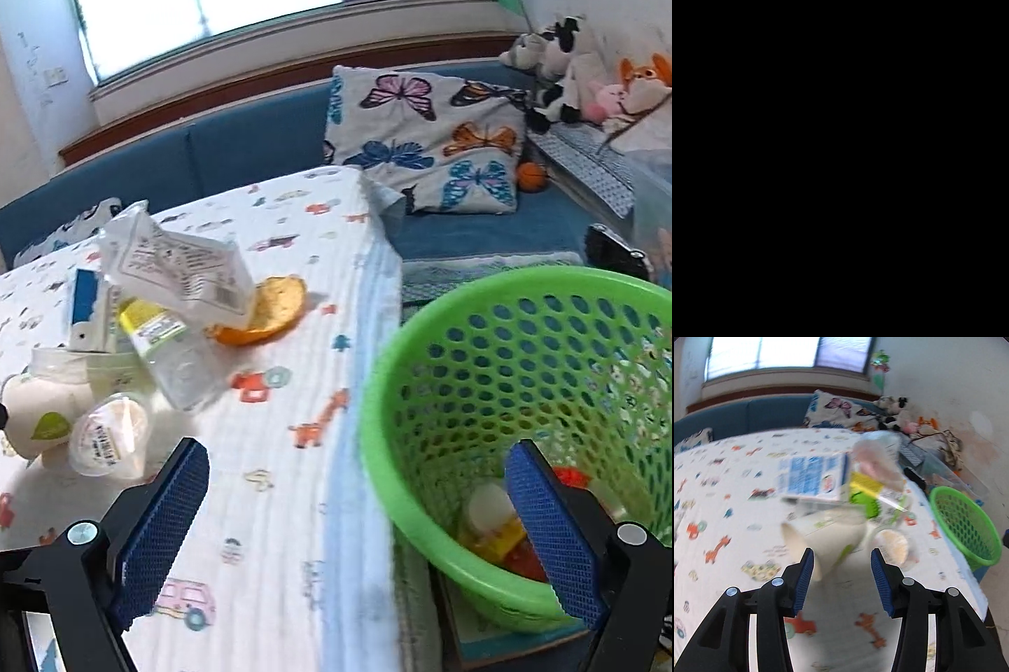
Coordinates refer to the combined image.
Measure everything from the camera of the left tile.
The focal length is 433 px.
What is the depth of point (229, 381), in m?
0.303
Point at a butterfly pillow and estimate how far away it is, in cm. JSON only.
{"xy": [431, 147], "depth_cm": 111.9}
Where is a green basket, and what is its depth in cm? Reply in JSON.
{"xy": [564, 381], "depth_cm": 36.9}
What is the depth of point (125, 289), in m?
0.251
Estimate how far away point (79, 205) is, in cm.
134.5
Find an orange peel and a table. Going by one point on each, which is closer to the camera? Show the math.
Orange peel: at (269, 308), depth ≈ 34.9 cm
Table: at (283, 577), depth ≈ 18.4 cm
Depths: 18.4 < 34.9
Closer: table
